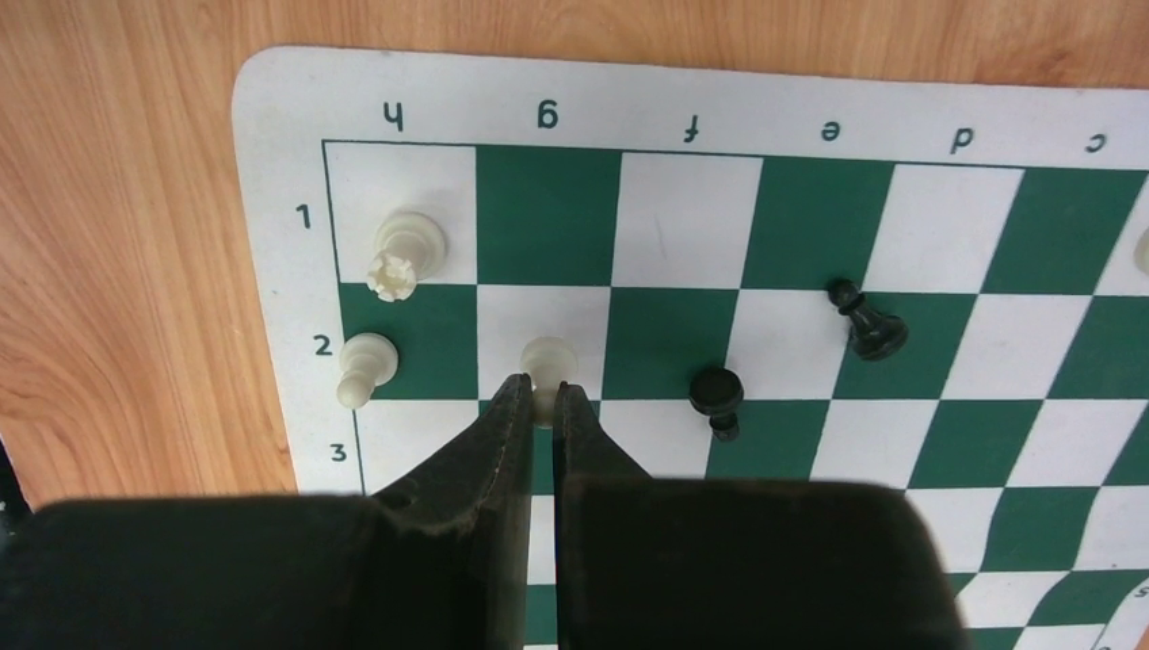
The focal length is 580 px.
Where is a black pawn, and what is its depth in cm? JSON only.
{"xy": [880, 332], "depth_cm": 16.2}
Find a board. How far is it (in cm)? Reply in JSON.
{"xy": [656, 199], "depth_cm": 15.4}
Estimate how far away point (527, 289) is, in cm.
16.1
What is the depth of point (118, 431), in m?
0.17
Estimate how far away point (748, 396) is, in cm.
18.1
